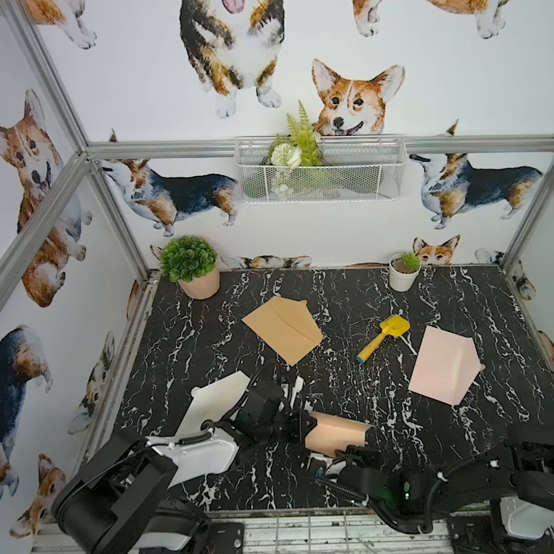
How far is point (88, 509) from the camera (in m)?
0.436
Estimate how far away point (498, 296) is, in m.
1.176
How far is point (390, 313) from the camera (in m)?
1.135
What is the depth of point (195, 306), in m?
1.156
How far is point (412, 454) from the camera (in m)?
0.868
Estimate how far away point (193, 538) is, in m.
0.645
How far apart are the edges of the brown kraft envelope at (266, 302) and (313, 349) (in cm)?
21.0
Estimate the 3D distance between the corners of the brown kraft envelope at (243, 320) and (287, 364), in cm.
18.8
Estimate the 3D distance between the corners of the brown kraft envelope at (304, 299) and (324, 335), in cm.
12.3
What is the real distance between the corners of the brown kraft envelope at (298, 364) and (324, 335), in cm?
10.7
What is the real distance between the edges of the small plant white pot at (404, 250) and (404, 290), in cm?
12.7
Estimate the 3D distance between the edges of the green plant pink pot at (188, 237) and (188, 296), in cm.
17.8
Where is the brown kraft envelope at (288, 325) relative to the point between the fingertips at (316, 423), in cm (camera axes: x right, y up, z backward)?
-7.7, 21.2, -21.4
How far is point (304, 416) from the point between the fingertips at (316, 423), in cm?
10.3
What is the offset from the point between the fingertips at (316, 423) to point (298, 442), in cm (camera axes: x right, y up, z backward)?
-4.0, -0.6, 10.3
